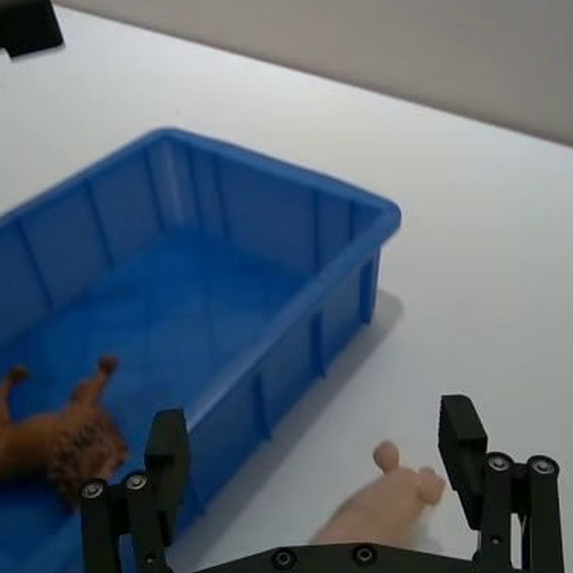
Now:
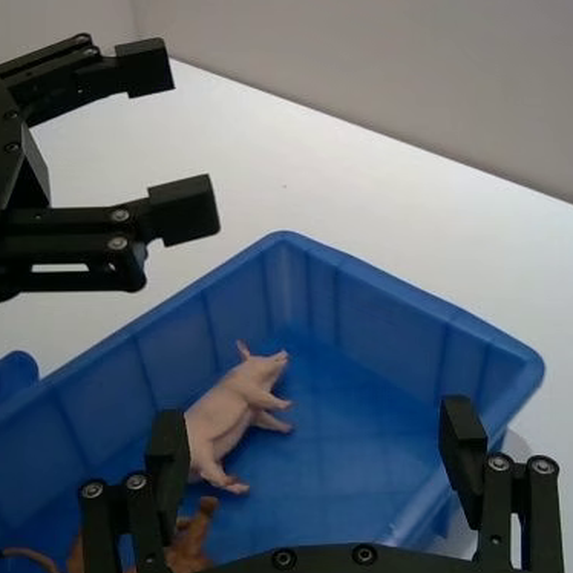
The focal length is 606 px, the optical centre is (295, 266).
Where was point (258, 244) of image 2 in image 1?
[140, 139]
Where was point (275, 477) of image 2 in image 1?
[166, 346]
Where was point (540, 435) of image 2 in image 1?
[410, 294]
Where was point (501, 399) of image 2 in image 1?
[360, 239]
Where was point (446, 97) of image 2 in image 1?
[327, 21]
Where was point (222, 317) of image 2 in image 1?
[110, 210]
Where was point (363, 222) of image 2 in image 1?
[253, 138]
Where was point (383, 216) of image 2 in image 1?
[272, 132]
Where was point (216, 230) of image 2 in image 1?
[61, 47]
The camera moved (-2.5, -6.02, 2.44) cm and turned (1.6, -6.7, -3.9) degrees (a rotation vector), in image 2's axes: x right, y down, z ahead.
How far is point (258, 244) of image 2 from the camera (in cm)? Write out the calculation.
In image 1: (140, 139)
Lens distortion: small
With the camera's turn undone = (140, 139) rotated by (-1.6, 6.7, 3.9) degrees = (222, 152)
Parallax in y = 152 − 244 = -92 px
Pixels from centre = 152 − 266 = -114 px
Depth = (focal length × move down − pixels from centre × move ahead) / parallax = (606 × (-6.02) − (-114) × 2.44) / (-92) = (-3648.12 − (-278.16)) / (-92) = -3369.96 / (-92) = 36.6 cm
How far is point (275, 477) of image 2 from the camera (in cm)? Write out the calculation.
In image 1: (166, 346)
Lens distortion: small
With the camera's turn undone = (166, 346) rotated by (-1.6, 6.7, 3.9) degrees = (233, 355)
Parallax in y = 355 − 477 = -122 px
Pixels from centre = 355 − 266 = 89 px
Depth = (focal length × move down − pixels from centre × move ahead) / parallax = (606 × (-6.02) − 89 × 2.44) / (-122) = (-3648.12 − 217.16) / (-122) = -3865.28 / (-122) = 31.7 cm
